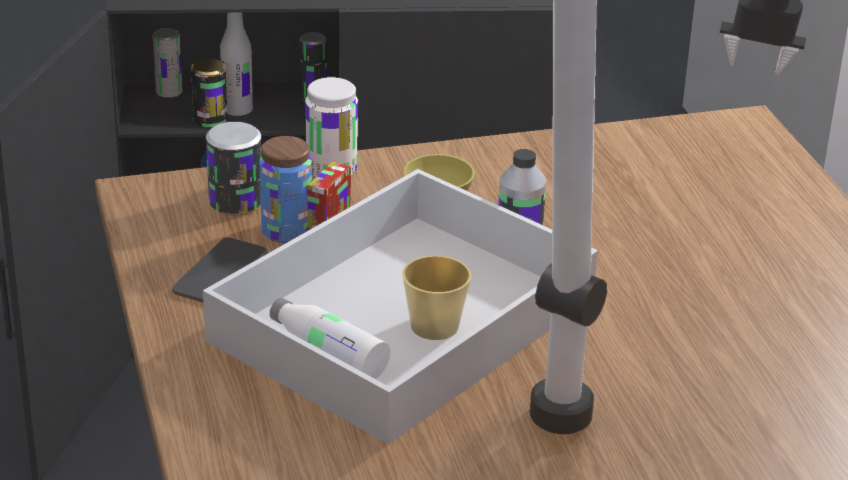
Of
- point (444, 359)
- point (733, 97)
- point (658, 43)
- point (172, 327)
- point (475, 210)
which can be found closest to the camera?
point (444, 359)

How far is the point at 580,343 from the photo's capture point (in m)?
2.03

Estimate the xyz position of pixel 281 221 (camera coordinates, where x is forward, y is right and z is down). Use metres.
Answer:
(2.386, -0.189, -0.025)

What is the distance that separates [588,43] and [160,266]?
791 millimetres

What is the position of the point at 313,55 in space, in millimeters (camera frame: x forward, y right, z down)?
(3543, -217, -363)

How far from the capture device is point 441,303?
2.19 meters

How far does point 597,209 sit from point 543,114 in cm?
101.7

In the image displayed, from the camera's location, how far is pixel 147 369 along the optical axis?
2165 mm

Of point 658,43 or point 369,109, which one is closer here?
point 369,109

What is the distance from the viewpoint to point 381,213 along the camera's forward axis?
7.865 ft

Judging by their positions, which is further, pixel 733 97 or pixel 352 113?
pixel 733 97

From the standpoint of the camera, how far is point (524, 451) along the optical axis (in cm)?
205.3

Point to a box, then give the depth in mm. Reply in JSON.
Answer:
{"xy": [329, 194], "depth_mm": 2377}

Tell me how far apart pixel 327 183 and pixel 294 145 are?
6.6cm

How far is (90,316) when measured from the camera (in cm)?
350.2

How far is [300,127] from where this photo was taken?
11.531 ft

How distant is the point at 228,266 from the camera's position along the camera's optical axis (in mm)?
2344

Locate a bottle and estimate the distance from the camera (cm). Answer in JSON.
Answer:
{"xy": [333, 336], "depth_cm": 215.1}

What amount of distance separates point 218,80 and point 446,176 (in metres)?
1.02
